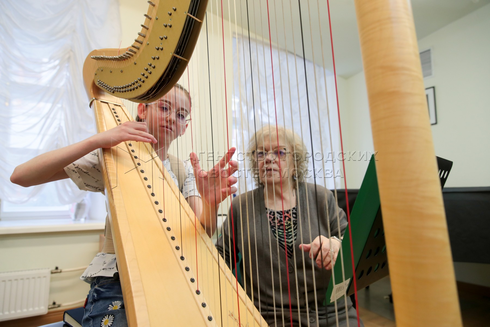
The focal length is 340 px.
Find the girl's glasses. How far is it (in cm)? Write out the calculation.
Position in the image: (168, 111)
Endpoints: (147, 103), (190, 119)
Apparent size = √((190 − 147)² + (119 − 103)²) = 46 px
Physical size ≈ 14.6 cm
Depth = focal length × physical size ÷ apparent size = 340 × 14.6 ÷ 46 = 107.9 cm
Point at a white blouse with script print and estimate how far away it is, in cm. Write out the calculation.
Position in the image: (96, 183)
Endpoints: (80, 278), (167, 159)
Apparent size = √((167 − 80)² + (278 − 159)²) = 147 px
Physical size ≈ 42.8 cm
Depth = focal length × physical size ÷ apparent size = 340 × 42.8 ÷ 147 = 99.0 cm
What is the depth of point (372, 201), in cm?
56.7
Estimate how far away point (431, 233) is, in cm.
35.7
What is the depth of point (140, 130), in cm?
94.7
